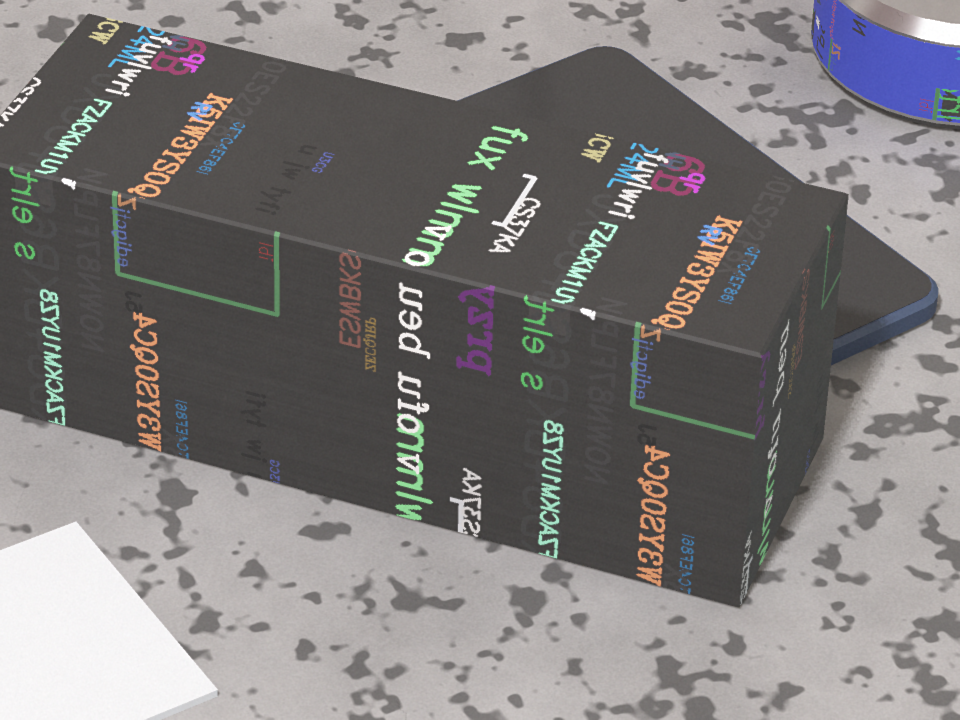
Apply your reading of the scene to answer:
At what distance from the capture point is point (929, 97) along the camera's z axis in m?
1.061

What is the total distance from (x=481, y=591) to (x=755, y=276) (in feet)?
0.338

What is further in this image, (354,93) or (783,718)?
(354,93)

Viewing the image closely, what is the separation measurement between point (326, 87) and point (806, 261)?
134mm

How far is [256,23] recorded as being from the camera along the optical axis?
3.625 feet

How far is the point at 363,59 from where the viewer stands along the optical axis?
1.091 meters

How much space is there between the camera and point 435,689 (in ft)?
2.898

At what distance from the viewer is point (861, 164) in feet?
3.464

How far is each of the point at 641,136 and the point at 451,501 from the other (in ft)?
0.553

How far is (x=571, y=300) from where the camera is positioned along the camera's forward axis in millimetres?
874

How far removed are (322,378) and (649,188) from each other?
0.301 feet

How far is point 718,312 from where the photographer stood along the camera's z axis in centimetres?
87.2

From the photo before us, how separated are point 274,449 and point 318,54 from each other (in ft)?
0.637

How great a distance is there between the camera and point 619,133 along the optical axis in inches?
41.35

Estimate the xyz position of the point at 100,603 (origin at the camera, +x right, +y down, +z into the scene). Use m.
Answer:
(-0.091, 0.058, 0.901)

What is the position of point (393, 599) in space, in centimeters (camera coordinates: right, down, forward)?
(-2.1, 5.8, 90.8)

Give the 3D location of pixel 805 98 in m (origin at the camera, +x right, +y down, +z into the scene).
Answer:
(0.093, -0.075, 1.081)

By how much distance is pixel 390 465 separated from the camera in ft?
3.025

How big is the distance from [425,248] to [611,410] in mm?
58
